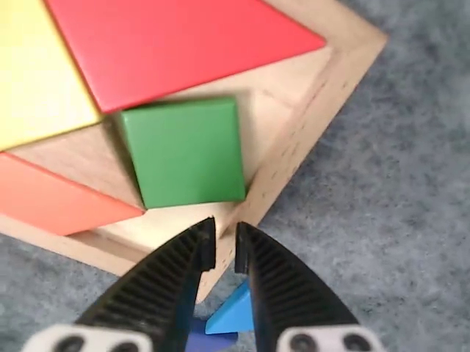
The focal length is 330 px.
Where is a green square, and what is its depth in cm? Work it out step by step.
Position in the image: (183, 143)
Opposite edges: (132, 158), (240, 147)
Size in pixels = √((240 - 132)² + (158 - 147)²) = 109 px
Physical size ≈ 3.6 cm
Distance = focal length × physical size / size in pixels = 330 × 3.6 / 109 = 10.9 cm
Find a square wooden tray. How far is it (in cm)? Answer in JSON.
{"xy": [289, 98], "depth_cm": 10.6}
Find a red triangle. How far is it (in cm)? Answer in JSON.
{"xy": [141, 50], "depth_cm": 9.5}
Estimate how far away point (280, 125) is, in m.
0.110
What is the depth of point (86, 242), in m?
0.128
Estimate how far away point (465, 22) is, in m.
0.096
